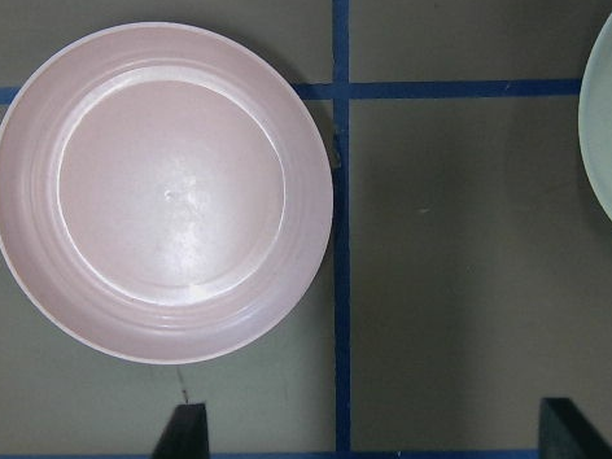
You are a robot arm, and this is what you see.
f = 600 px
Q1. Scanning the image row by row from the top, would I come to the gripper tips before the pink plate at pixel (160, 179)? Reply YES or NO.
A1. NO

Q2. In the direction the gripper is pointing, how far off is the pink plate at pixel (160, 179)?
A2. 218 mm

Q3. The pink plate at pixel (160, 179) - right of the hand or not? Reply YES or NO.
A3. NO

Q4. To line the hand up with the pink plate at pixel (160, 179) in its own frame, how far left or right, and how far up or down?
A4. 115 mm to the left, then 49 mm up

